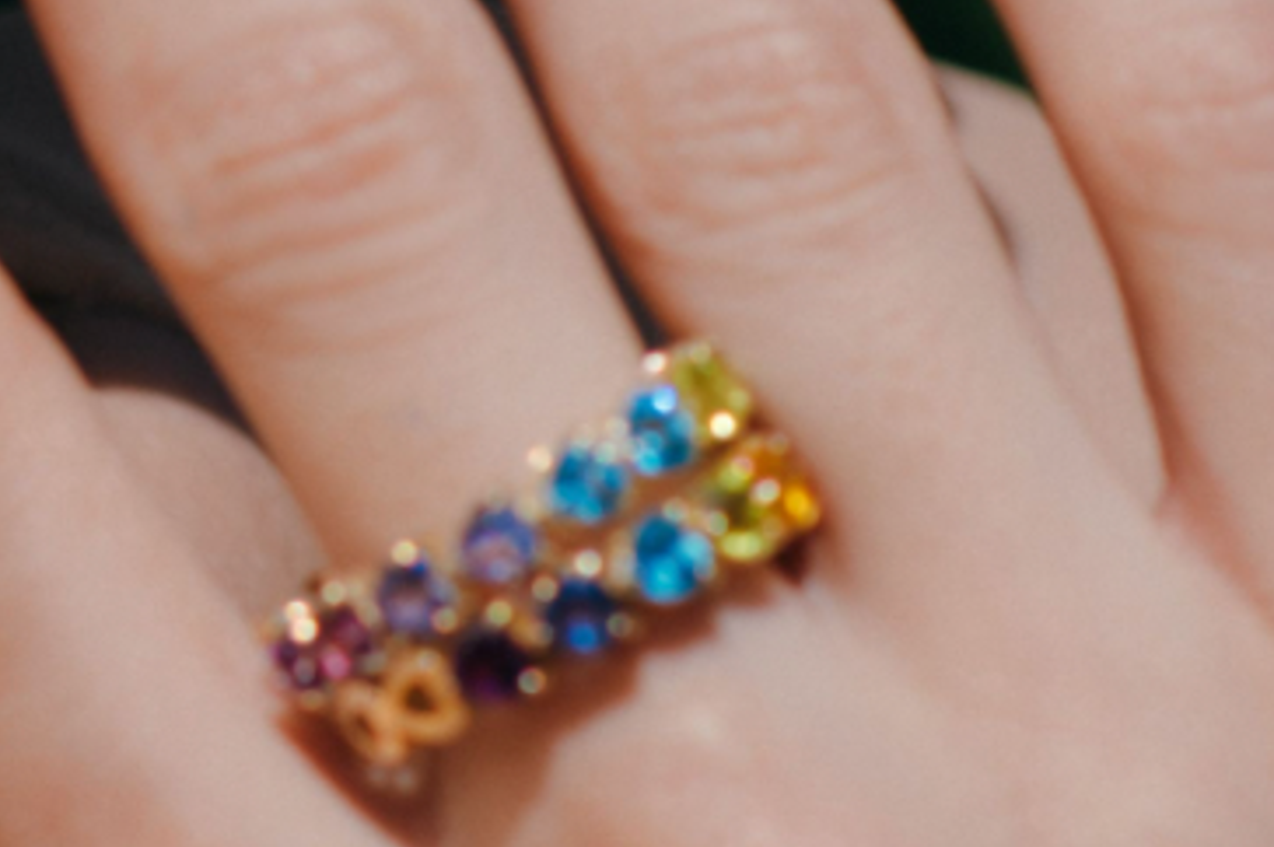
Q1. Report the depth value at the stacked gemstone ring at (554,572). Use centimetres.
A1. ~18.6 centimetres

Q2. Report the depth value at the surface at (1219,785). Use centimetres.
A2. ~19.1 centimetres

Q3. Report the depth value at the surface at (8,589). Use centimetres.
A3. ~18.6 centimetres

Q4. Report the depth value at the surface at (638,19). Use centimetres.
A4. ~19.8 centimetres

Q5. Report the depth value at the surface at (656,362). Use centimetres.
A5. ~19.1 centimetres

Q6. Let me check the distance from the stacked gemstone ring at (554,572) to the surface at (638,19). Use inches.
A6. ~1.0 inches

